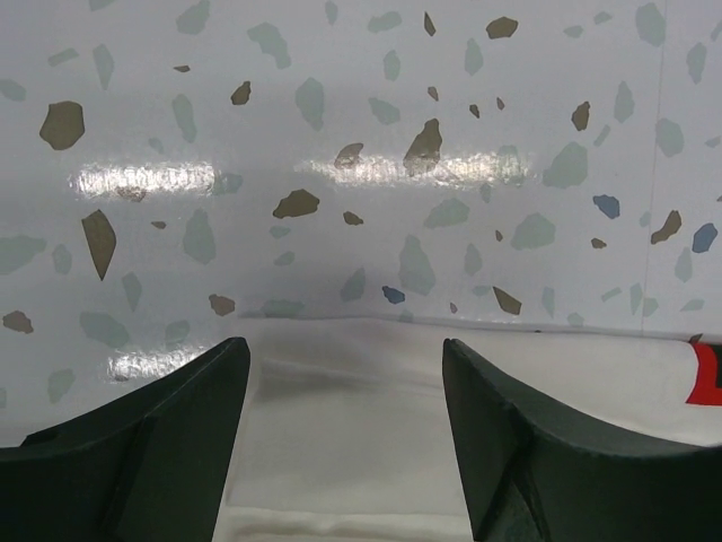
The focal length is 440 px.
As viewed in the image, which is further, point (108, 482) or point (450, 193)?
point (450, 193)

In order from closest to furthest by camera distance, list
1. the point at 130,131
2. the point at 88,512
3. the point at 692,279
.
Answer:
the point at 88,512
the point at 130,131
the point at 692,279

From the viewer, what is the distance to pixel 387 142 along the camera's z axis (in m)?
0.183

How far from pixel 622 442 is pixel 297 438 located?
0.521 feet

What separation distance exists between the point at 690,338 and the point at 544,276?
9.1 cm

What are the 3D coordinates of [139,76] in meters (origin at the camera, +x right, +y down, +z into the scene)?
(-0.087, -0.075, 0.165)

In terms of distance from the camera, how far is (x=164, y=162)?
171mm

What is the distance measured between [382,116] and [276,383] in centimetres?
12.2

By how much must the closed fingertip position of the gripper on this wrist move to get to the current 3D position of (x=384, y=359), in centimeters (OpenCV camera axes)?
(1.5, 1.4, 5.0)

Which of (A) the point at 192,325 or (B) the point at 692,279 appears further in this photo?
(B) the point at 692,279

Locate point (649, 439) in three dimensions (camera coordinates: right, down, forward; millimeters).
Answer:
(45, 27, 70)

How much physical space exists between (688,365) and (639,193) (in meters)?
0.088

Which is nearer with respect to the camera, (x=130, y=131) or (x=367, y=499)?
(x=130, y=131)

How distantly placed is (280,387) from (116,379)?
0.068 metres

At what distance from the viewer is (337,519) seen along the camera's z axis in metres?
0.208

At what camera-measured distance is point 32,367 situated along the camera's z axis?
0.176m

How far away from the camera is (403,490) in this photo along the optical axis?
21.1 centimetres

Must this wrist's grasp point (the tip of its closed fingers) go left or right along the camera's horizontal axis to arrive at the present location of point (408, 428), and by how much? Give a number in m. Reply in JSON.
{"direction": "right", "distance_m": 0.027}

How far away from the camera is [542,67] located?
0.188 m

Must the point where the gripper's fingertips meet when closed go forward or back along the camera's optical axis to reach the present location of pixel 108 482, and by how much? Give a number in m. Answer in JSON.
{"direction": "back", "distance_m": 0.082}

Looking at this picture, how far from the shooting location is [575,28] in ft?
0.615

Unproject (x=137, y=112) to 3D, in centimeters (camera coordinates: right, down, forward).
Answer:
(-8.9, -6.2, 16.7)

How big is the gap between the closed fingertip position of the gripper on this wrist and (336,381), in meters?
0.054

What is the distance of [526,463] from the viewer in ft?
0.242

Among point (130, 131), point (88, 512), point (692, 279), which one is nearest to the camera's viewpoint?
point (88, 512)

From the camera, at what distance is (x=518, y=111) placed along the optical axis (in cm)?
19.0
